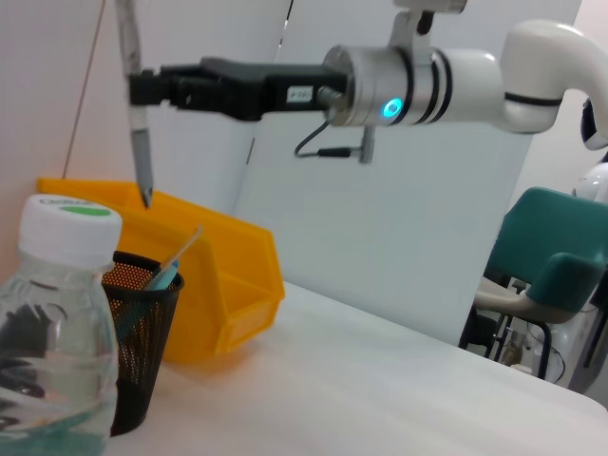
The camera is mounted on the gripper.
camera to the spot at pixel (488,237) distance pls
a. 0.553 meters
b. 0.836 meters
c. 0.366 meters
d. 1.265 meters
b.
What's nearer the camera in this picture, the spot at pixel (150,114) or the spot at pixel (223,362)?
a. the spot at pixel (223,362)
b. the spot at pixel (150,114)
a.
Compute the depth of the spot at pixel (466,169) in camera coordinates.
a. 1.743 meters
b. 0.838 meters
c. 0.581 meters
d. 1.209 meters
b.
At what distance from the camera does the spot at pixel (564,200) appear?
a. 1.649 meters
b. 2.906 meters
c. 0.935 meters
a.
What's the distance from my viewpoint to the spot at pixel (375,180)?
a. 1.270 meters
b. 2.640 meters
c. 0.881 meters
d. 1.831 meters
c.
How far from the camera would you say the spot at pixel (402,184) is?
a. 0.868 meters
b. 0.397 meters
a.
